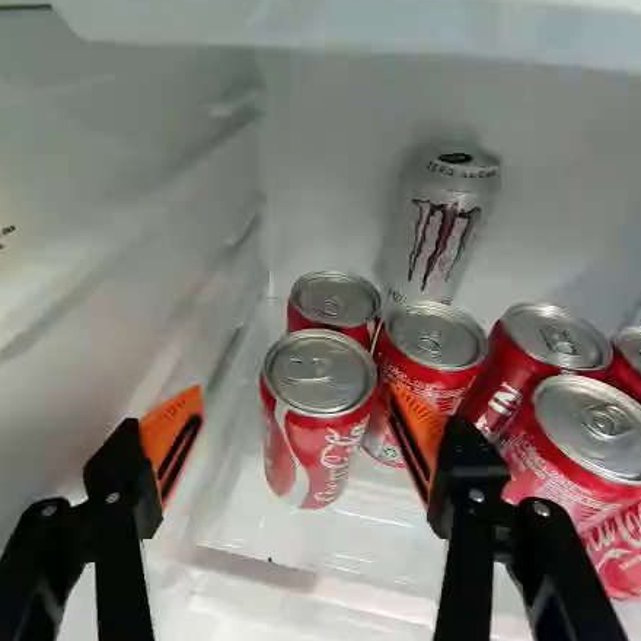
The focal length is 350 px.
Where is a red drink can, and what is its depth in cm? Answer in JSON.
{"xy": [318, 375], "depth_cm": 16.2}
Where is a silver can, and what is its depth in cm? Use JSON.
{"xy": [450, 185], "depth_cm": 24.1}
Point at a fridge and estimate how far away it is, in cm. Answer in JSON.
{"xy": [85, 172], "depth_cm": 11.9}
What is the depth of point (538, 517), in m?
0.108
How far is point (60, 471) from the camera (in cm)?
12.9
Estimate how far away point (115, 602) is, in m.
0.087
